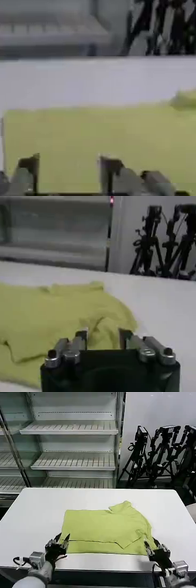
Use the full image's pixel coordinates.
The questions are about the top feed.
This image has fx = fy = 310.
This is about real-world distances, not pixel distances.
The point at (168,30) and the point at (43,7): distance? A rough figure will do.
Taking depth into account, the point at (168,30) and the point at (43,7) are 563 millimetres apart.

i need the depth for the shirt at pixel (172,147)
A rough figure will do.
The z-distance from the camera to the shirt at pixel (172,147) is 398 millimetres.

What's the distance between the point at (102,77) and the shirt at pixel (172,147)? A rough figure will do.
distance from the point at (102,77) to the shirt at pixel (172,147) is roughly 235 millimetres

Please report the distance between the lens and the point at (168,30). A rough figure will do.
In camera coordinates, the point at (168,30) has a depth of 1267 millimetres.

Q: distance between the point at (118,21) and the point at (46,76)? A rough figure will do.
The point at (118,21) and the point at (46,76) sit about 597 millimetres from each other.

